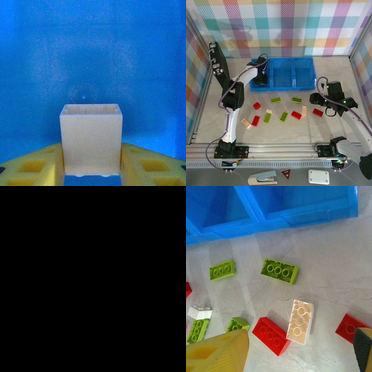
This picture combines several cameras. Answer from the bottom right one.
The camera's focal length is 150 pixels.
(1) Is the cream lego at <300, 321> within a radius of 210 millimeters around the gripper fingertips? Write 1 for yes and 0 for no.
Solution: 1
